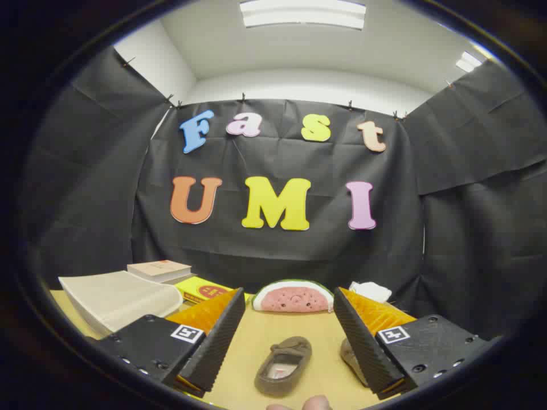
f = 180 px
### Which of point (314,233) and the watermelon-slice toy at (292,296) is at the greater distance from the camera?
Point (314,233).

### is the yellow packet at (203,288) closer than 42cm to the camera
No.

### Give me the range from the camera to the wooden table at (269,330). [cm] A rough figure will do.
About 43cm.

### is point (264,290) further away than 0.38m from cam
Yes.

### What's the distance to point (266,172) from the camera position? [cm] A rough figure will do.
About 102cm.

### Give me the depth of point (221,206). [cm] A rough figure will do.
About 100cm.

